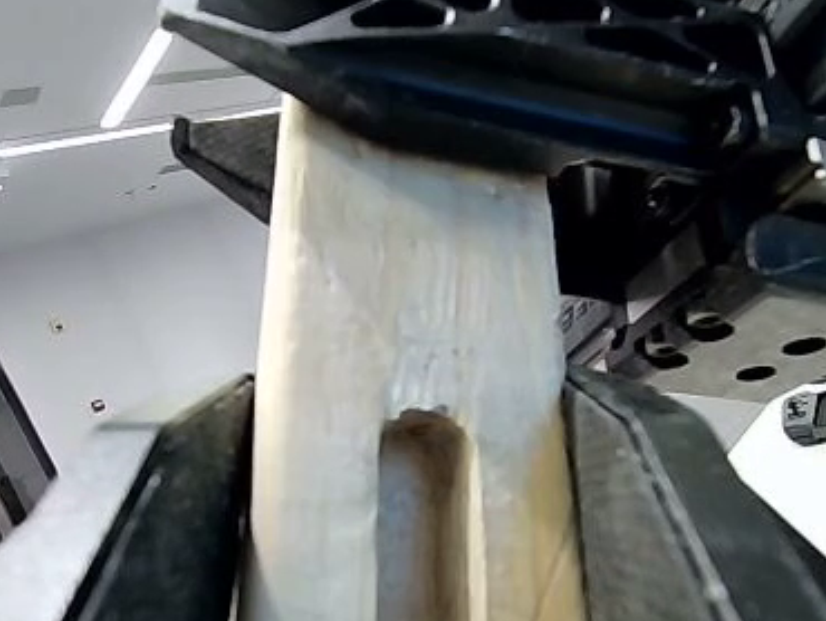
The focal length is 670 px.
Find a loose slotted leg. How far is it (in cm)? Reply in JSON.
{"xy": [409, 260], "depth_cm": 8.8}
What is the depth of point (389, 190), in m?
0.090
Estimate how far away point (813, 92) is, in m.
0.094
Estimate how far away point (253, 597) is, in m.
0.072
